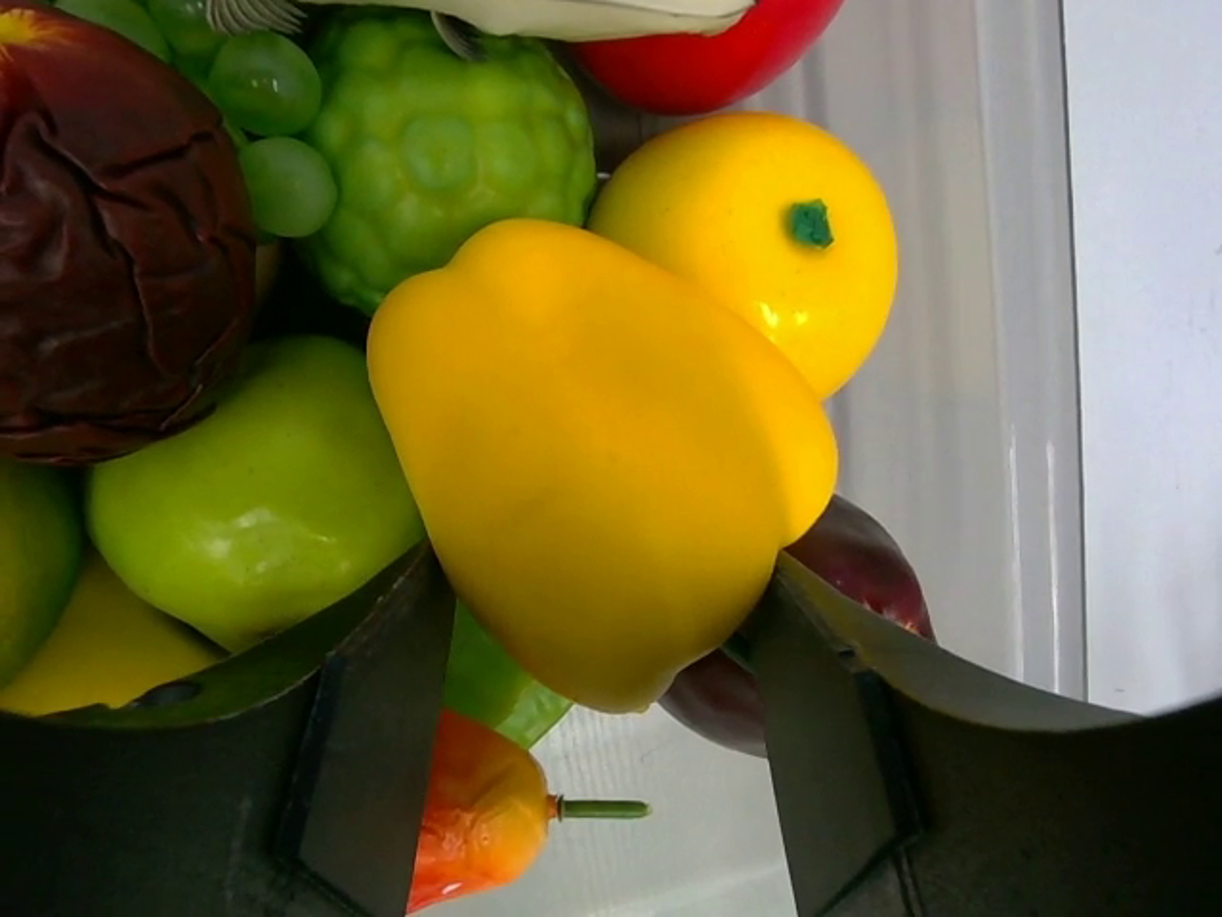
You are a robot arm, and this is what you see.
Question: Pick the nearer of the dark red apple seen at 715,698 and the red fruit seen at 125,209.
Answer: the red fruit

Question: Teleop here, how wide is the yellow pepper seen at 613,447 so I can set the jaws?
Answer: 3.3in

Question: How much distance lies between the yellow pepper seen at 613,447 and the dark red apple seen at 715,698, point to point?
Answer: 3.3in

